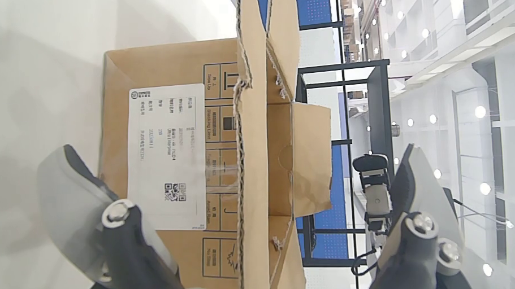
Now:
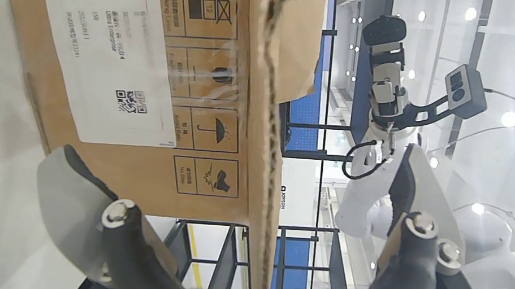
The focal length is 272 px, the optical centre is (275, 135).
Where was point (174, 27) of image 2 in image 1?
[213, 136]
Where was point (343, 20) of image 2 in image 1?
[358, 129]
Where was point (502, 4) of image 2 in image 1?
[508, 99]
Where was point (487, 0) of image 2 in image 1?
[493, 98]
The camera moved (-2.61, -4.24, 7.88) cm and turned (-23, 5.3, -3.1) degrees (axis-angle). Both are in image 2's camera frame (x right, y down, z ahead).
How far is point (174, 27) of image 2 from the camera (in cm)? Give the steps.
Same point in image 1: (213, 136)
Lens distortion: small
Corrected for the turn = (213, 136) rotated by (23, -5.3, 3.1) degrees = (182, 14)
Disparity in y = 14 - 27 = -13 px
Pixels from centre = 14 - 135 = -121 px
Depth = (focal length * move down - pixels from centre * move ahead) / disparity = (272 * (-4.24) - (-121) * 7.88) / (-13) = (-1153.28 - (-953.48)) / (-13) = -199.8 / (-13) = 15.4 cm
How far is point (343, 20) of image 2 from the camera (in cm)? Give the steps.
Same point in image 1: (358, 129)
Lens distortion: small
Corrected for the turn = (358, 129) rotated by (23, -5.3, 3.1) degrees = (340, 18)
Disparity in x = 340 - 343 = -3 px, too small to triangulate
Depth by eye: about 425.4 cm
